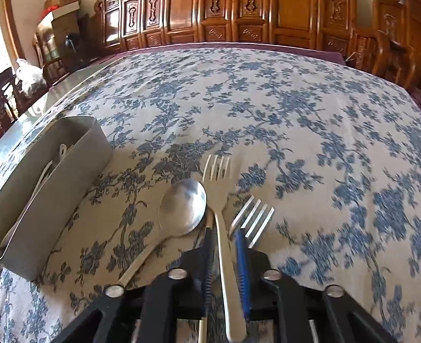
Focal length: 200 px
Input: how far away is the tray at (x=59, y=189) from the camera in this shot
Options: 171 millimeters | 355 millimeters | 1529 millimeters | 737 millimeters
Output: 171 millimeters
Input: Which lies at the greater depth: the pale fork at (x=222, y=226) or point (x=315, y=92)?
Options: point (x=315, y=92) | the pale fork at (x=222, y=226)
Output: point (x=315, y=92)
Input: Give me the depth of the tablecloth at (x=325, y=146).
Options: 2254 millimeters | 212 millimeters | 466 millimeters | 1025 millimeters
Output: 212 millimeters
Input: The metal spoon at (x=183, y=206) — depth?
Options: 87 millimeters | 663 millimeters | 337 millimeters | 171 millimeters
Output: 171 millimeters
